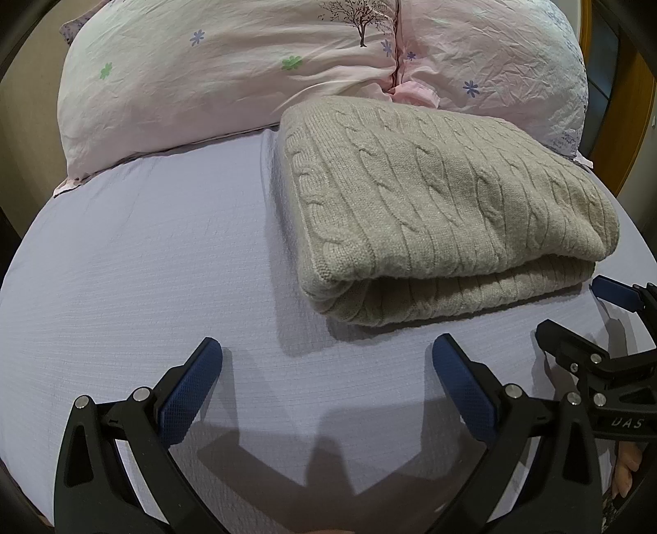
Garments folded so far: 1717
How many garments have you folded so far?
I have folded 1717 garments so far.

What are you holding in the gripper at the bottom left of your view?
Nothing.

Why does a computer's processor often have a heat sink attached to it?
The heat sink draws heat away from the processor so it doesn't overheat.

What distance is there between the lavender bed sheet near 143,255 and pixel 380,483?
~0.21 meters.

pixel 207,108 further than 0.53 meters from cam
(Y/N)
N.

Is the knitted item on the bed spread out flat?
No, it's folded.

I want to know how far pixel 339,269 is from the camera.
~0.09 meters.

Figure out the depth difference between the lavender bed sheet near 143,255 and the closer pixel 473,402
~0.08 meters.

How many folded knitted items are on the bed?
One.

